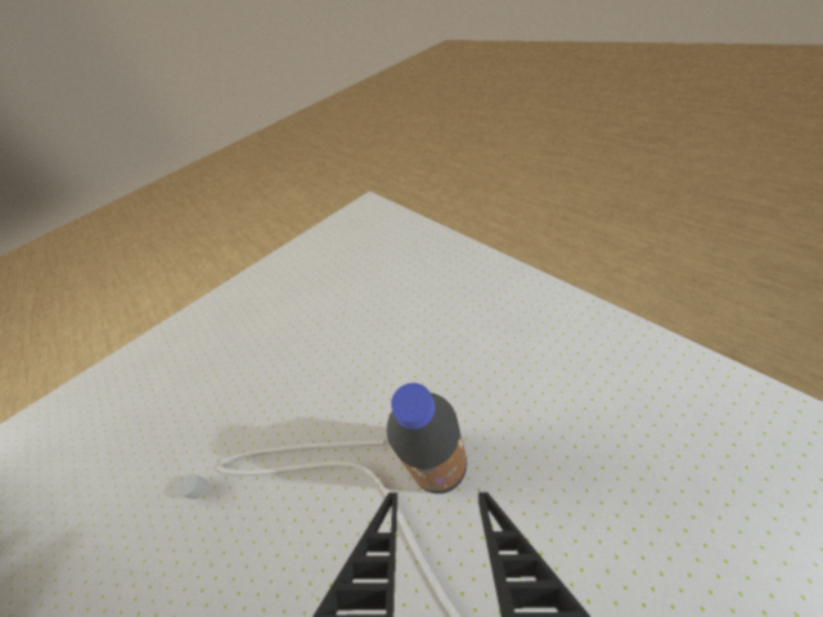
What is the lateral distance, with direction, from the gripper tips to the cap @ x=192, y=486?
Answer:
left by 24.5 centimetres
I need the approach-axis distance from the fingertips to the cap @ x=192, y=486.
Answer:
~18.3 centimetres
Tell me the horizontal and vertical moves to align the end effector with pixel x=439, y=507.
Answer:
right by 1.7 centimetres / down by 17.7 centimetres
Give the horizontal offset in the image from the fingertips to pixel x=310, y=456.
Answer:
left by 12.2 centimetres
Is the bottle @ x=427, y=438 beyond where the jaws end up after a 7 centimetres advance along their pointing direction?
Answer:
yes
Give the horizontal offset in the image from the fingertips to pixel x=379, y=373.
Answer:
left by 4.8 centimetres
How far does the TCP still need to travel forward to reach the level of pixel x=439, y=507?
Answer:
~14.2 centimetres
